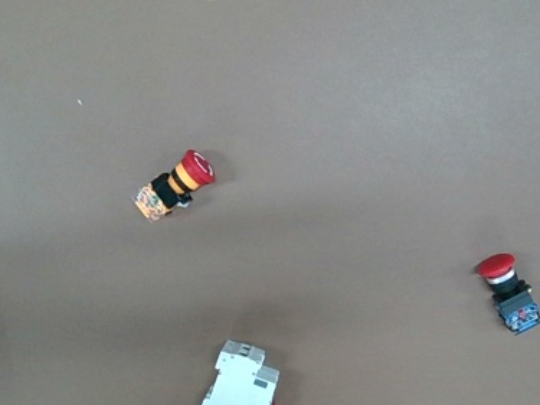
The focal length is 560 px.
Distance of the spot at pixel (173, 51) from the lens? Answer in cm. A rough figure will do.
Approx. 58 cm

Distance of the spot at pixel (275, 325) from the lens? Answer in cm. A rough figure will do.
Approx. 59 cm

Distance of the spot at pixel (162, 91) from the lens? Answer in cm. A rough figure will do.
Approx. 58 cm

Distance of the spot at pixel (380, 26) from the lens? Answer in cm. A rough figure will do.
Approx. 55 cm

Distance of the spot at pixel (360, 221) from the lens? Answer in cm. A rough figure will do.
Approx. 57 cm

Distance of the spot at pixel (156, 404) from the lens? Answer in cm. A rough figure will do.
Approx. 62 cm

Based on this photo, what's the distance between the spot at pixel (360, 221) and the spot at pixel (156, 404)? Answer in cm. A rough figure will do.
Approx. 31 cm

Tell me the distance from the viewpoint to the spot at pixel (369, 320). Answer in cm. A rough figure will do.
Approx. 58 cm

